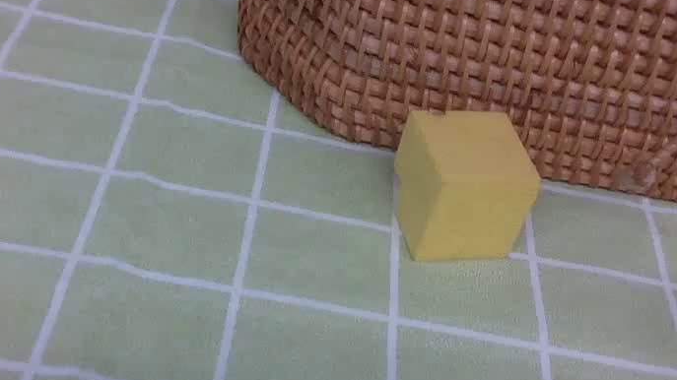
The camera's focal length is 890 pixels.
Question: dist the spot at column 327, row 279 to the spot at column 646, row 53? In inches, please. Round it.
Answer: In the real scene, the spot at column 327, row 279 and the spot at column 646, row 53 are separated by 5 in, point to point.

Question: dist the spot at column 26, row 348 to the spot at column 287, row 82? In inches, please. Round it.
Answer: In the real scene, the spot at column 26, row 348 and the spot at column 287, row 82 are separated by 6 in, point to point.

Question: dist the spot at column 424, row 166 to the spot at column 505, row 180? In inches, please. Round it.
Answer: In the real scene, the spot at column 424, row 166 and the spot at column 505, row 180 are separated by 1 in, point to point.

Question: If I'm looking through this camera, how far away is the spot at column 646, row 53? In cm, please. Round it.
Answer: The estimated depth of the spot at column 646, row 53 from the camera is 28 cm.

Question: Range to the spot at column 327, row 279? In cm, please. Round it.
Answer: The camera sees the spot at column 327, row 279 at a depth of 27 cm.

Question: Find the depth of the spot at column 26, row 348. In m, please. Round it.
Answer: The estimated depth of the spot at column 26, row 348 from the camera is 0.23 m.

